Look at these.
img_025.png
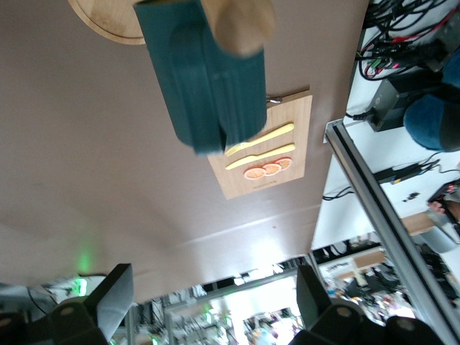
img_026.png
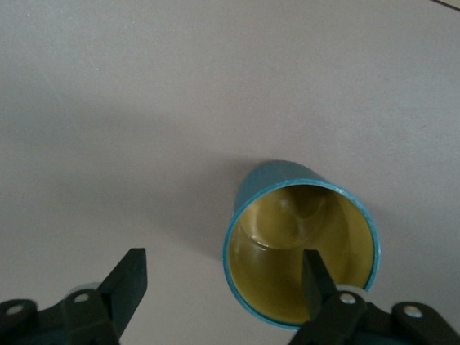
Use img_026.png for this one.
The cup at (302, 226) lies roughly 11.3 centimetres from the fingertips.
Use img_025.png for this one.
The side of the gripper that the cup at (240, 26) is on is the right.
